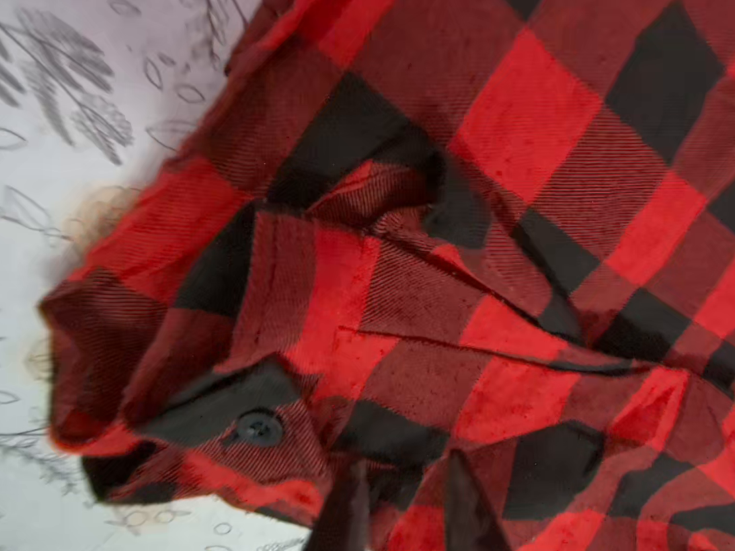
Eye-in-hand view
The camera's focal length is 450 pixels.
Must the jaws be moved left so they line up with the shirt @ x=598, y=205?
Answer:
No.
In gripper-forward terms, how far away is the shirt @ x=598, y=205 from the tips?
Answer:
0.081 metres.
